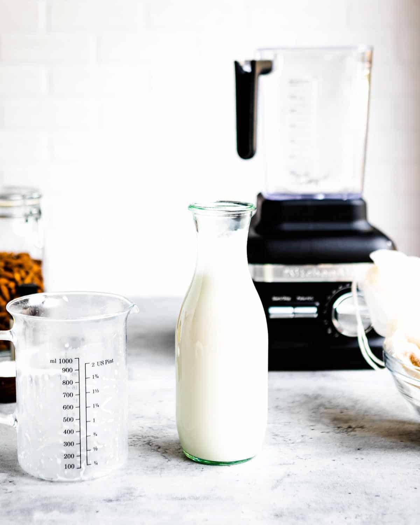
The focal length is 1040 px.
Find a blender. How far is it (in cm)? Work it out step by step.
Position in the image: (308, 201)
Edges: (303, 49), (316, 366)
Apparent span = √((316 - 303)² + (366 - 49)²) = 317 px
Actual span ≈ 39.5 cm
Depth = focal length · actual span / apparent span = 1040 · 39.5 / 317 = 129.6 cm
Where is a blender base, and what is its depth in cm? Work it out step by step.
Position in the image: (312, 279)
Edges: (307, 200), (317, 369)
Apparent span = √((317 - 307)² + (369 - 200)²) = 169 px
Actual span ≈ 20.6 cm
Depth = focal length · actual span / apparent span = 1040 · 20.6 / 169 = 126.8 cm
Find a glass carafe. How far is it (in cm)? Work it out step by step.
Position in the image: (221, 344)
Edges: (221, 201), (221, 462)
Apparent span = 462 - 201 = 261 px
Actual span ≈ 24.5 cm
Depth = focal length · actual span / apparent span = 1040 · 24.5 / 261 = 97.6 cm
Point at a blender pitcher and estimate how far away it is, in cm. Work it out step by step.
Position in the image: (306, 118)
Edges: (297, 48), (317, 197)
Apparent span = √((317 - 297)² + (197 - 48)²) = 150 px
Actual span ≈ 19.4 cm
Depth = focal length · actual span / apparent span = 1040 · 19.4 / 150 = 134.5 cm
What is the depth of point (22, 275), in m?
1.301
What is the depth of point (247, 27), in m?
1.797
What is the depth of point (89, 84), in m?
1.806
